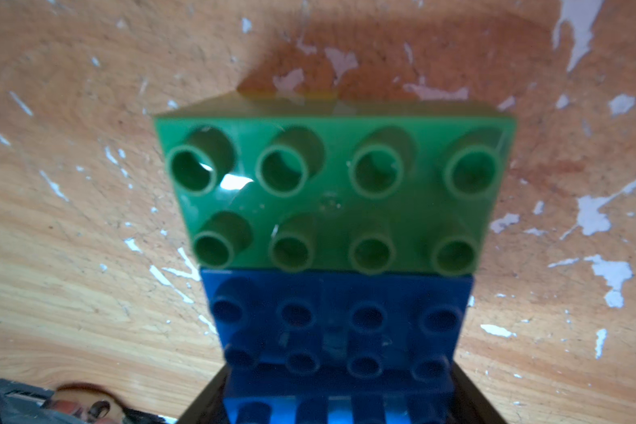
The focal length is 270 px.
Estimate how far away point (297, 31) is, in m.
0.07
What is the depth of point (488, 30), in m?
0.07
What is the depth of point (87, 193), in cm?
10.1
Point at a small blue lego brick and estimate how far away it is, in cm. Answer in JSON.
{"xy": [291, 412], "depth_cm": 7.3}
